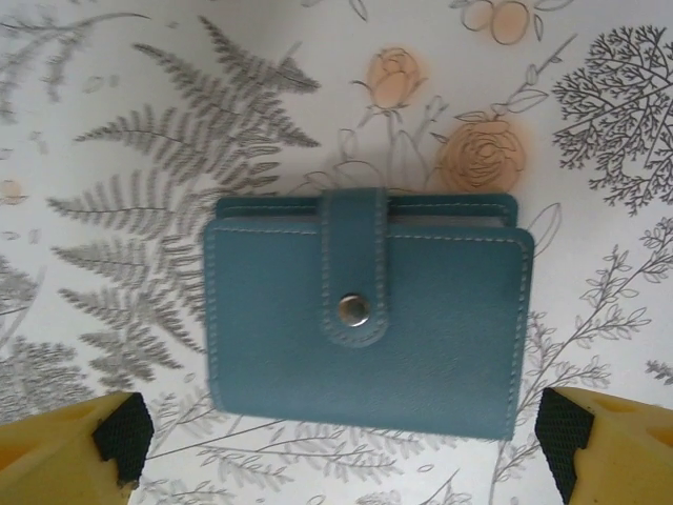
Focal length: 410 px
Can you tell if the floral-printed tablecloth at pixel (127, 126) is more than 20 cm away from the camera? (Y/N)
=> N.
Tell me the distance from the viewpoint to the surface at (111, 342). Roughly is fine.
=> 17 cm.
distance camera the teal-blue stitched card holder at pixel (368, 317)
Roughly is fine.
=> 13 cm.
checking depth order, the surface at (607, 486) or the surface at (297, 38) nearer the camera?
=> The surface at (607, 486).
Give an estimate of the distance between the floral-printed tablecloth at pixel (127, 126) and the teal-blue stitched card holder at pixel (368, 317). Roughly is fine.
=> 12 cm.
